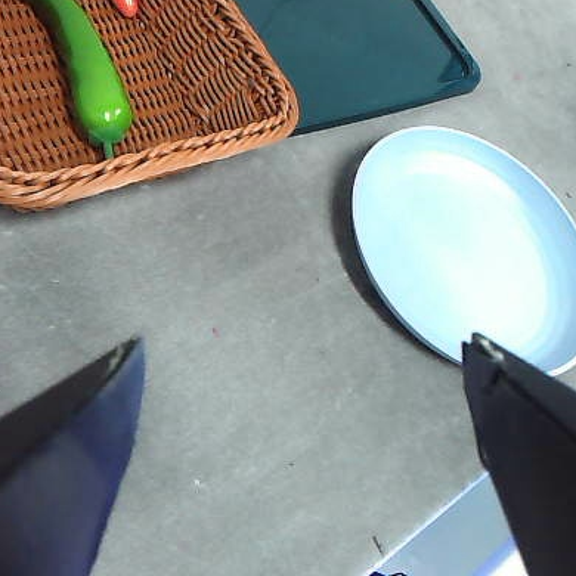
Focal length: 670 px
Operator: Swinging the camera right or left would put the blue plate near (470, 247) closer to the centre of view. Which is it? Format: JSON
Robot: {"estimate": "right"}
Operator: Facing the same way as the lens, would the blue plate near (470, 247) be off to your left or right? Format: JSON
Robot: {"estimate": "right"}
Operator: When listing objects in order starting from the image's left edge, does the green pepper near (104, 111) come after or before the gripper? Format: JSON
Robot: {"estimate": "before"}
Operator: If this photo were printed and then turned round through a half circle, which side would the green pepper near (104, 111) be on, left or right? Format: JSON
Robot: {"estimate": "right"}
